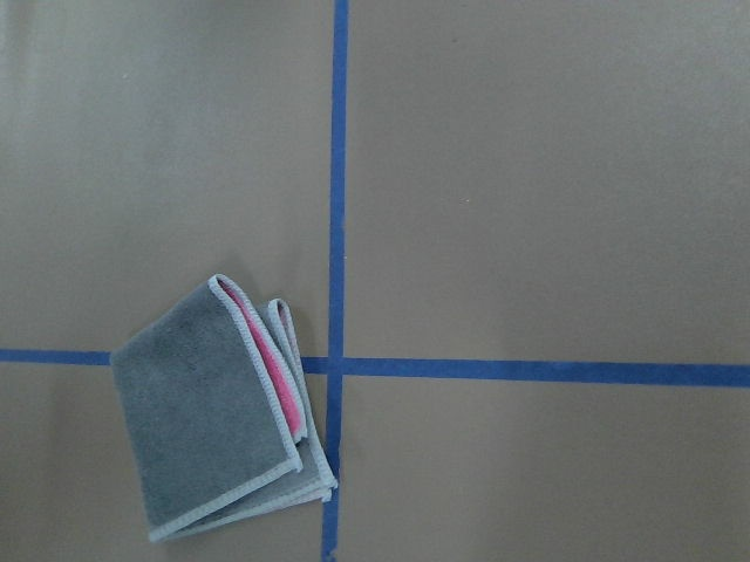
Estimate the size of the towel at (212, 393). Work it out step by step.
Real size ≈ 13.9 cm
Edge pixels: (188, 295), (244, 517)
Size in pixels = √((244 - 188)² + (517 - 295)²) = 229 px
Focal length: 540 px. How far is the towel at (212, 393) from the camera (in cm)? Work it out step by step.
Depth = focal length × real size / size in pixels = 540 × 13.9 / 229 = 32.8 cm
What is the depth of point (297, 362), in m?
0.327
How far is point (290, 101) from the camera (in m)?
0.358
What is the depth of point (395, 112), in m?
0.326
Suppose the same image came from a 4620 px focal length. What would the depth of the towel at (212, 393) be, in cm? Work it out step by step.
Depth = focal length × real size / size in pixels = 4620 × 13.9 / 229 = 280.4 cm
